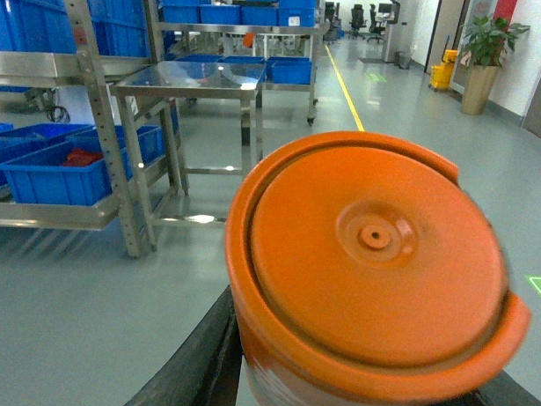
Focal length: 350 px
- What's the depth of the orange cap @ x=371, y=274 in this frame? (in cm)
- 6.3 cm.
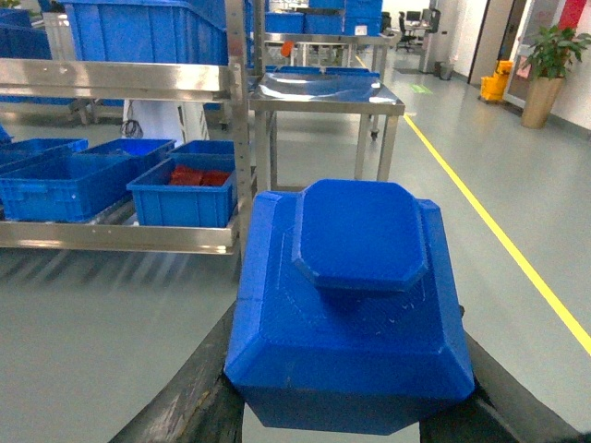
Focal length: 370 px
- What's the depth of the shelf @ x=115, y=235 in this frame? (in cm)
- 135.2 cm.
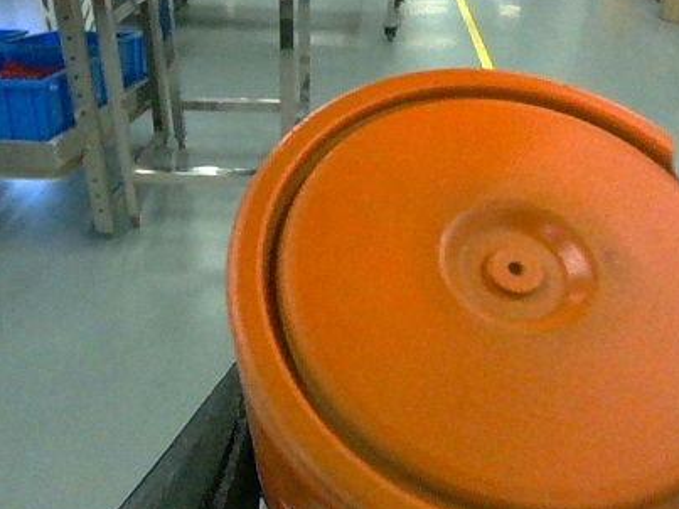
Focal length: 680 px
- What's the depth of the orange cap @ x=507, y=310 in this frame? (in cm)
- 6.4 cm.
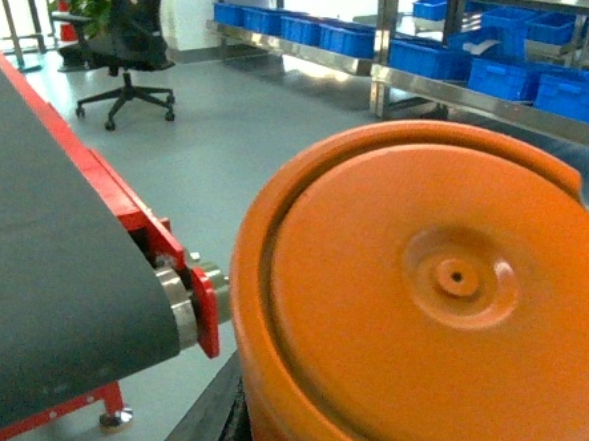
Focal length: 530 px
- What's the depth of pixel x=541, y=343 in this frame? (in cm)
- 6.1 cm.
